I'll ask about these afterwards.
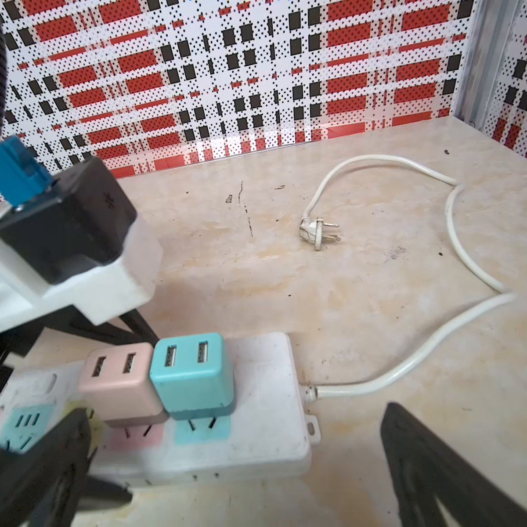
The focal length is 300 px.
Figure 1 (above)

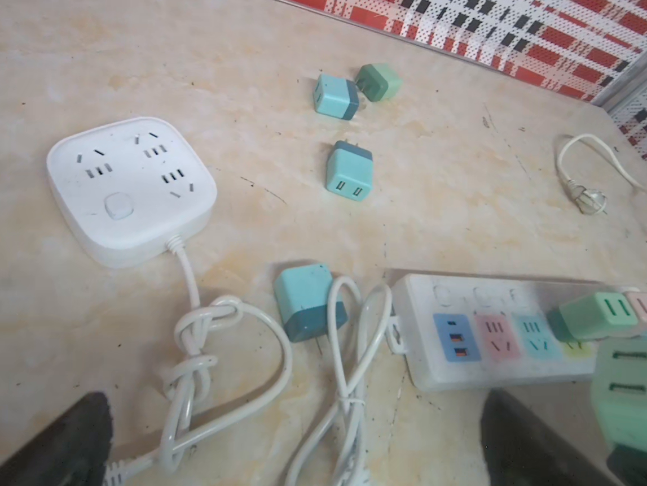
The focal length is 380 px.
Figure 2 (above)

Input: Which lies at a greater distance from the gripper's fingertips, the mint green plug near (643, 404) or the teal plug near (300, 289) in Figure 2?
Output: the teal plug
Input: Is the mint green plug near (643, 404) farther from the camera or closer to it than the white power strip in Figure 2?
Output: closer
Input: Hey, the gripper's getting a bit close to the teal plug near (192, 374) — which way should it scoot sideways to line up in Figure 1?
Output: left
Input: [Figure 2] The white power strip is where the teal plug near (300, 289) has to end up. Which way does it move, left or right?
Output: right
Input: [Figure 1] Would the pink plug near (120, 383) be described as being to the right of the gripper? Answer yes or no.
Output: no
